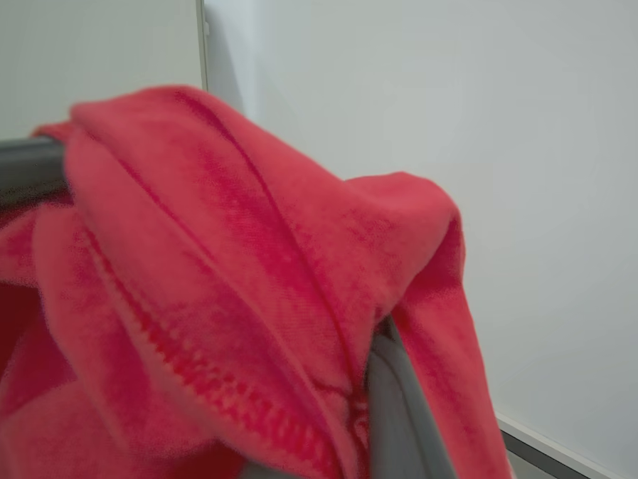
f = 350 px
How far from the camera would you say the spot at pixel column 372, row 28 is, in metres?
0.623 metres
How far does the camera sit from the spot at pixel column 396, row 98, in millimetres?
622 millimetres
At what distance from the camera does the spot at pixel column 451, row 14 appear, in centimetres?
52.0 centimetres
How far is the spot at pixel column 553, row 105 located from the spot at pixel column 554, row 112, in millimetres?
8 millimetres
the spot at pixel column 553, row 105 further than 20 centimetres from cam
yes
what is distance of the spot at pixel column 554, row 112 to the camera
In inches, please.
17.7 inches
